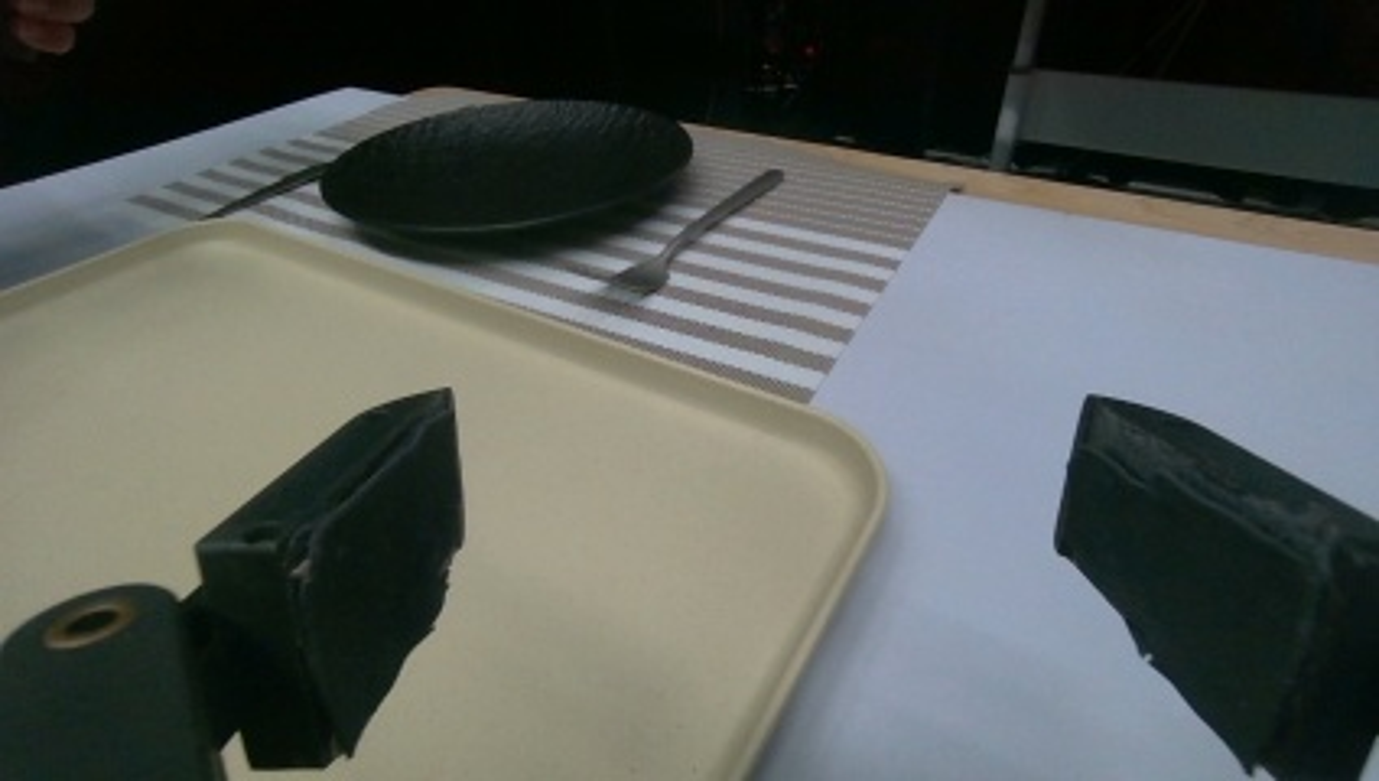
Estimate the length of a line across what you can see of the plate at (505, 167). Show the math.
True size ~ 20.4 cm
Edges: (322, 187), (691, 146)
Apparent size = sqrt((691 - 322)**2 + (187 - 146)**2) = 371 px
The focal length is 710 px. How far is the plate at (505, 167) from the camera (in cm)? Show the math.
Distance = focal length * true size / apparent size = 710 * 20.4 / 371 = 39.0 cm
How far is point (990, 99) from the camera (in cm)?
154.7
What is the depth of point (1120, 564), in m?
0.08
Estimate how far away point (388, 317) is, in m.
0.30
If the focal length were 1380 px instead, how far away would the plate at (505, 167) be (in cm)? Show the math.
Distance = focal length * true size / apparent size = 1380 * 20.4 / 371 = 75.9 cm
